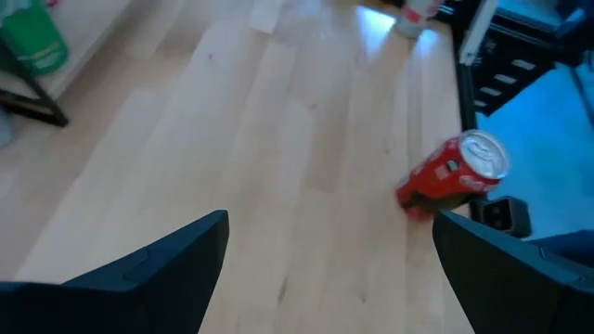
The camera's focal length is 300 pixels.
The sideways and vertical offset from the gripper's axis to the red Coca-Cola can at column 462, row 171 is 14.4 cm right and 4.2 cm down.
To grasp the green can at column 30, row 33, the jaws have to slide left.
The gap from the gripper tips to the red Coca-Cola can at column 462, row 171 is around 22.6 cm.
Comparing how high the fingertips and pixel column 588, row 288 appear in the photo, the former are higher.
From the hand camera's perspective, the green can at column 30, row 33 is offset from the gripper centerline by 7.9 cm up.
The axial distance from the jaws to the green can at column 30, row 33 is 19.2 cm.
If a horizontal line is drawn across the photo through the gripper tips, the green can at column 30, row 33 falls above it.
